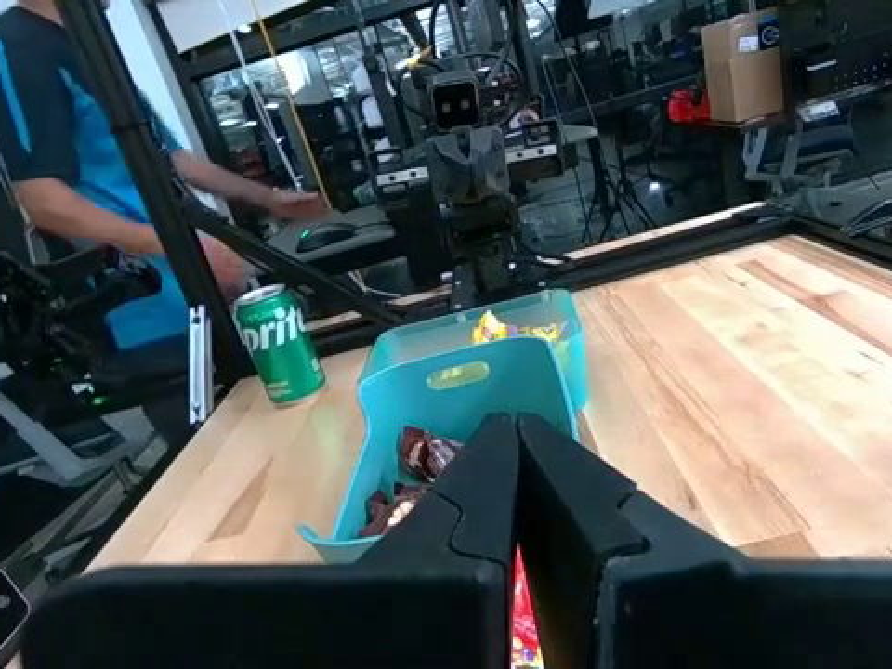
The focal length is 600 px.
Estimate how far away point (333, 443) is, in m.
0.548
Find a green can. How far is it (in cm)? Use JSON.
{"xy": [268, 314], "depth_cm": 61.8}
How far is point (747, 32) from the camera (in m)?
2.158
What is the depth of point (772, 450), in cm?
37.7
